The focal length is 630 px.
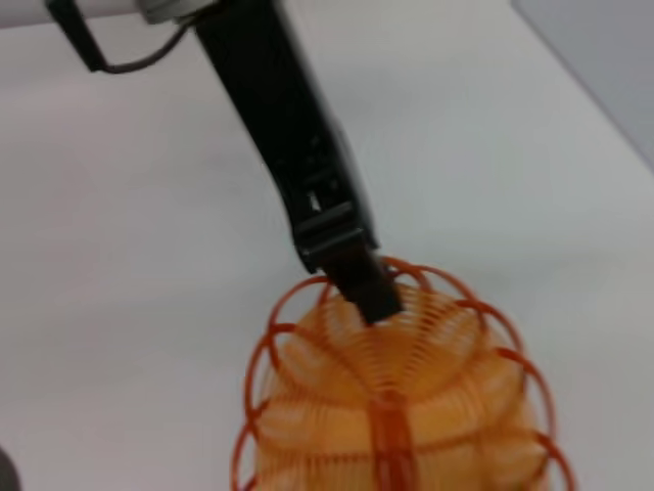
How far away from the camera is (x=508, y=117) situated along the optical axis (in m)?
0.530

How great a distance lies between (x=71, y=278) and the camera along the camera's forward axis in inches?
16.23

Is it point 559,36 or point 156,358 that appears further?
point 559,36

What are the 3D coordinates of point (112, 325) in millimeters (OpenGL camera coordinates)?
(-124, -54, -401)

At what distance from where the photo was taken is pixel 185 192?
45.1 cm

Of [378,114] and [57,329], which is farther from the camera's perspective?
[378,114]

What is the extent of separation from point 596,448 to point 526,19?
0.441m

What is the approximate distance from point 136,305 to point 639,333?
35.0cm

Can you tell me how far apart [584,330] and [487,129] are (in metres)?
0.175

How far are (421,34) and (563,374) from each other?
1.171 feet

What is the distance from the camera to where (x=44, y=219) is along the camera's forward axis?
1.426ft

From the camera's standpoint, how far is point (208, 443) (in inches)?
14.79

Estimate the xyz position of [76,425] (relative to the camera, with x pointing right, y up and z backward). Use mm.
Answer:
(-137, -108, -374)

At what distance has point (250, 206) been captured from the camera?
1.474ft

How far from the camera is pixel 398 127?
0.528 meters

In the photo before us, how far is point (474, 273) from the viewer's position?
0.458 m

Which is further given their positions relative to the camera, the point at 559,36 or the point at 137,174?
the point at 559,36
